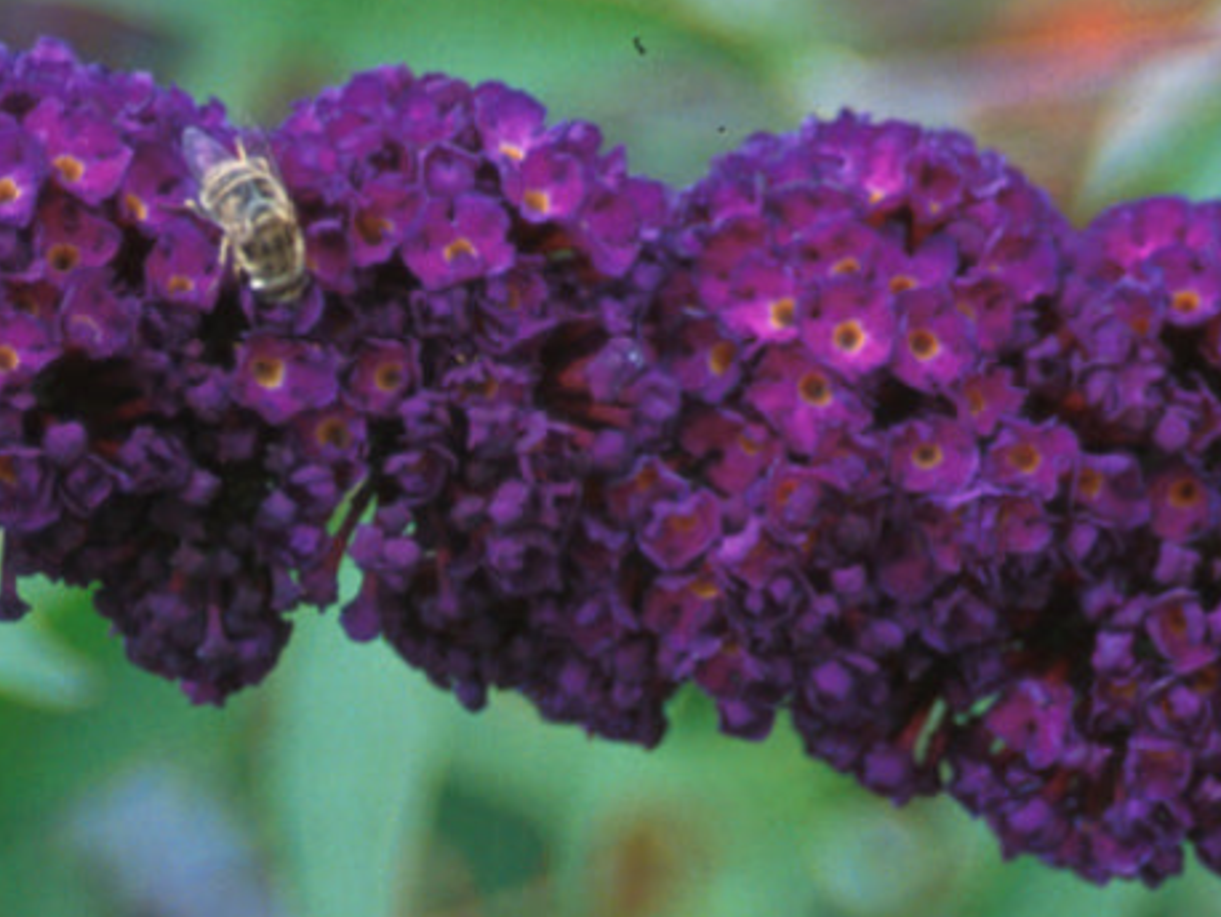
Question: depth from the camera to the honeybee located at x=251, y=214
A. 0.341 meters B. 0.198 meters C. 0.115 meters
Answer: A

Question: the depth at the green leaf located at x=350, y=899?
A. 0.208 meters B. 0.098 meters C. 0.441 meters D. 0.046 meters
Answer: C

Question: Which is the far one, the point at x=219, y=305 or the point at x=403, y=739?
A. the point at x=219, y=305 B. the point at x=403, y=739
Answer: B

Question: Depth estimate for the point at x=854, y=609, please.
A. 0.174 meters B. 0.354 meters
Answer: B

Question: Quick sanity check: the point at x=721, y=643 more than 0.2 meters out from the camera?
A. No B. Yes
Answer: B

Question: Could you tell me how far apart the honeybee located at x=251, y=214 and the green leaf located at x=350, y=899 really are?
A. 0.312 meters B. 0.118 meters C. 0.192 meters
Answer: B

